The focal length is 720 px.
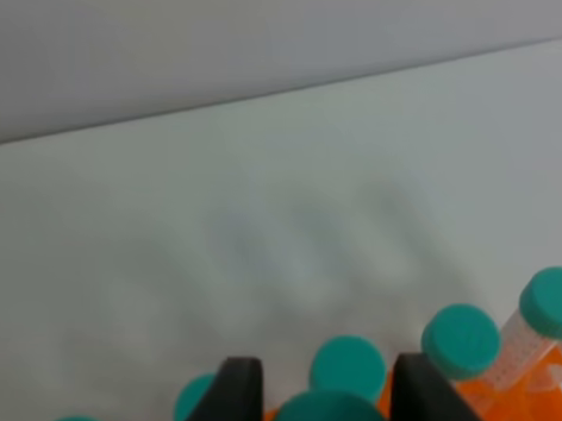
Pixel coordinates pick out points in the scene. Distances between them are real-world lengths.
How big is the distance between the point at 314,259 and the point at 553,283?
0.137 m

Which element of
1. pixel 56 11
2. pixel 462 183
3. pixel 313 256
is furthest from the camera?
pixel 462 183

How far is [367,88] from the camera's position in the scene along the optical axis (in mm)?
389

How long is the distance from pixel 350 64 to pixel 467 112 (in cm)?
6.8

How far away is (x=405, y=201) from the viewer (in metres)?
0.352

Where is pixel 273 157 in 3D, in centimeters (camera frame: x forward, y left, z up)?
(35.8, 0.4, 2.6)

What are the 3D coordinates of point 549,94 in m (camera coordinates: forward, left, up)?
(0.401, -0.149, 0.065)

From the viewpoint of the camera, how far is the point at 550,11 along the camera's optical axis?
40.1 centimetres

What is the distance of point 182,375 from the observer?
0.293 metres

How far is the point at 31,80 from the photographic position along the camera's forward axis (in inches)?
13.00

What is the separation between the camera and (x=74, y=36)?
1.039 ft

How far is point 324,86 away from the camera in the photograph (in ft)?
1.271

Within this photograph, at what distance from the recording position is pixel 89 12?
309 millimetres

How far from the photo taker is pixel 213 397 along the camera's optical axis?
103 mm

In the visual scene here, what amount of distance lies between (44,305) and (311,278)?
0.371 feet

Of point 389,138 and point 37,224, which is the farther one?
point 389,138

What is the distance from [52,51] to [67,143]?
4.6 cm

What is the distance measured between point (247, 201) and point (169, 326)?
0.236 feet

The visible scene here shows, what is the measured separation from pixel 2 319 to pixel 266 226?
11.7cm

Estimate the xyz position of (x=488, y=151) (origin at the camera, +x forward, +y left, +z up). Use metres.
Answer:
(0.375, -0.108, 0.031)

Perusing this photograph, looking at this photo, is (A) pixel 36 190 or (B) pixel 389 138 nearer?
(A) pixel 36 190

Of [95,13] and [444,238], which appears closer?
[95,13]

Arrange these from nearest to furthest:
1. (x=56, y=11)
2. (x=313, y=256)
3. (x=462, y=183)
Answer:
(x=56, y=11) < (x=313, y=256) < (x=462, y=183)
